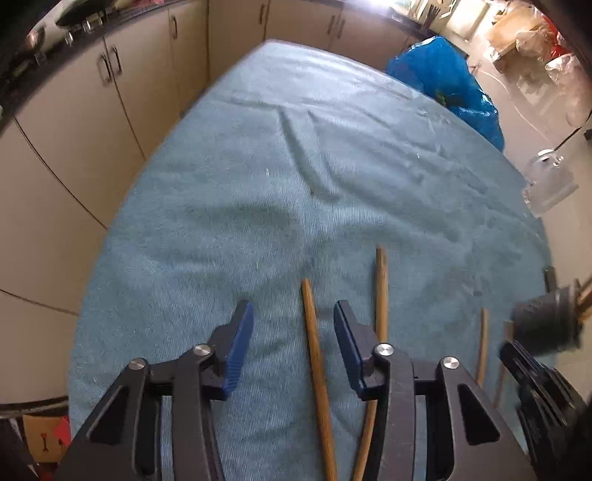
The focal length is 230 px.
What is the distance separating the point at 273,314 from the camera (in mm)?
128

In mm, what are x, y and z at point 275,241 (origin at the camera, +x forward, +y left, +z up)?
(144, 11, 4)

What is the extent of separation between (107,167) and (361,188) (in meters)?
0.95

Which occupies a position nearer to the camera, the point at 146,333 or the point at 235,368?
the point at 235,368

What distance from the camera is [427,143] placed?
0.23m

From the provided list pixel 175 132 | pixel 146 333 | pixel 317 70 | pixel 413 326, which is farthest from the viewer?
pixel 317 70

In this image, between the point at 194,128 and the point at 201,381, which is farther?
the point at 194,128

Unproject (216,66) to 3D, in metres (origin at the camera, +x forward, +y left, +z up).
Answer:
(1.045, 0.491, 1.161)

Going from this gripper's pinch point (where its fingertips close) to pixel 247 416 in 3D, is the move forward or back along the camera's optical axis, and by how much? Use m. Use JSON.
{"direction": "back", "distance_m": 0.029}

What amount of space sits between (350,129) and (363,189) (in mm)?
78

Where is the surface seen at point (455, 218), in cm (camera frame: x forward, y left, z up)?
(19.1, -16.8, 3.0)

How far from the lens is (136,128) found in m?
0.73

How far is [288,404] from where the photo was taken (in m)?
0.11

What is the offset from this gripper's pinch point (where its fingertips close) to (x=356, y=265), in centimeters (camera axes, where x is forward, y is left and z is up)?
(1.9, -4.3, 2.3)

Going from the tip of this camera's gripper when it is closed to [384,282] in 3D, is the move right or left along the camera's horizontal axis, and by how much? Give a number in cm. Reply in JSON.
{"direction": "right", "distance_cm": 6.1}

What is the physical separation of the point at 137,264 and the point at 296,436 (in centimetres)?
14.5

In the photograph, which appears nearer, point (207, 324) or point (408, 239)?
point (207, 324)

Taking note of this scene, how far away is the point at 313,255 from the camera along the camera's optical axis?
146mm

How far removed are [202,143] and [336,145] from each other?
11.8 centimetres

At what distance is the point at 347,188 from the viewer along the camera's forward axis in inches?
6.79

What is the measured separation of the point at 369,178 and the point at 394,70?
1.541 ft

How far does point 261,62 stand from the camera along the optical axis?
23.5 centimetres

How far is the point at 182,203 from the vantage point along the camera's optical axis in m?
0.14

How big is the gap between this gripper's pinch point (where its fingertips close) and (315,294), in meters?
0.02

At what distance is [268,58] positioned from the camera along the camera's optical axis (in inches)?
9.61

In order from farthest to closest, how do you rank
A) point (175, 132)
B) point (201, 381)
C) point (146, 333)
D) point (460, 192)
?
point (460, 192) > point (175, 132) > point (146, 333) > point (201, 381)

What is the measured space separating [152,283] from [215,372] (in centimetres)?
7.9
